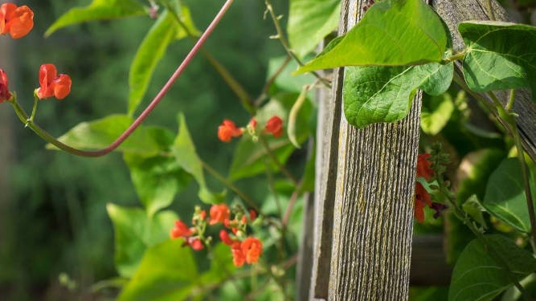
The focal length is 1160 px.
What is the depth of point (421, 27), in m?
0.53
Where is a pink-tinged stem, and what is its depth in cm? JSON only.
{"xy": [161, 91], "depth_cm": 61.4}
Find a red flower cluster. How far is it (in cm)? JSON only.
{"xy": [5, 25], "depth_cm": 59.8}
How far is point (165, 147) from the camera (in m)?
0.84
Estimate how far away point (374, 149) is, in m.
0.59
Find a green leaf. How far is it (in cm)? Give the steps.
Pixel: (386, 38)
Edge pixels: (295, 74), (442, 21)
Apparent size = √((442 - 295)² + (74 - 21)²) = 156 px
Actual size ≈ 7.0 cm
Distance = focal length × actual size / apparent size = 1160 × 7.0 / 156 = 52.1 cm
